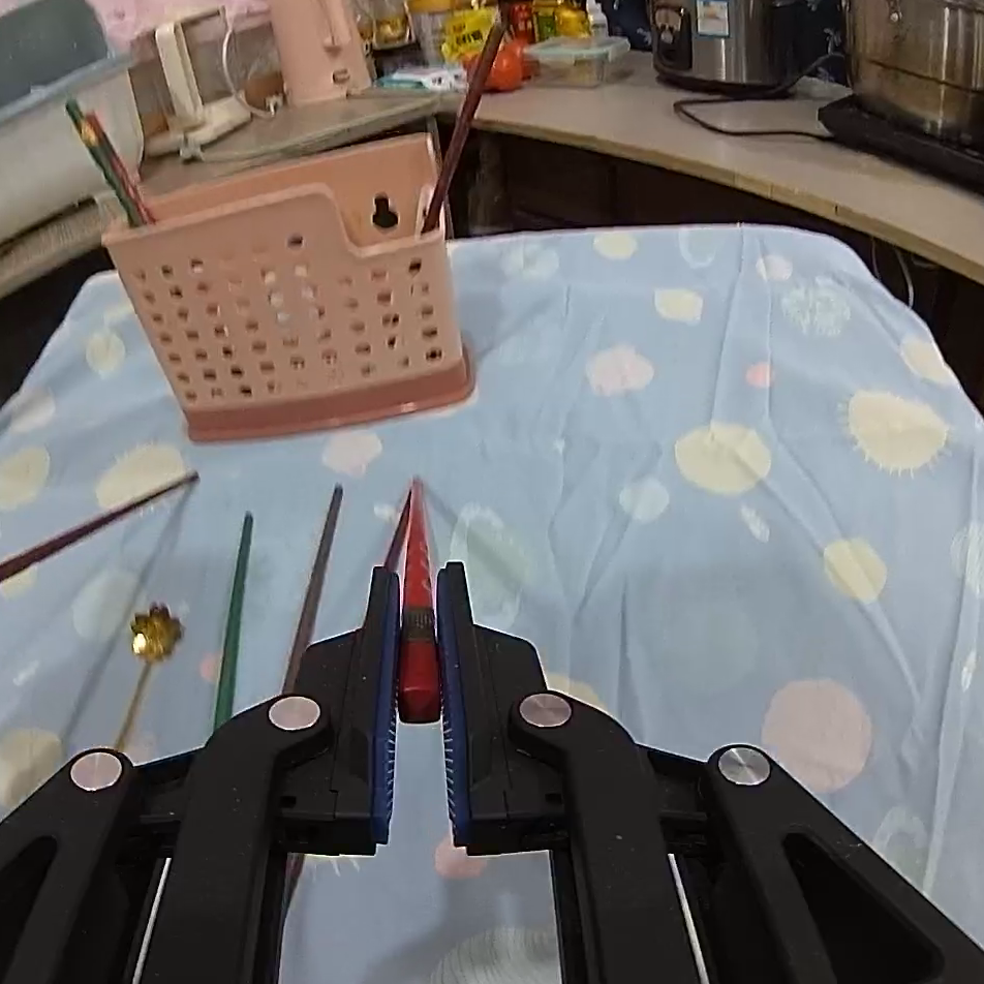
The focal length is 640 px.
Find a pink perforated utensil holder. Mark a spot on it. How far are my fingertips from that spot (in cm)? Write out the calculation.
Where the fingertips would meet: pixel (426, 607), depth ~ 12.9 cm
Pink perforated utensil holder: pixel (291, 297), depth ~ 33.6 cm
Forward = object depth - fingertip depth = 33.6 - 12.9 = 20.7 cm
Right of the fingertips ~ -7.0 cm
Down from the fingertips ~ -10.8 cm
Distance = sqrt(forward**2 + right**2 + down**2) = sqrt(20.7**2 + (-7.0)**2 + (-10.8)**2) = 24.4 cm
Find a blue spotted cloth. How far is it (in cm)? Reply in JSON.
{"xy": [716, 474], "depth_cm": 29.6}
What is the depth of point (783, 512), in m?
0.269
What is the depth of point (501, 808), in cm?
6.7
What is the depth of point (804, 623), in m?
0.225
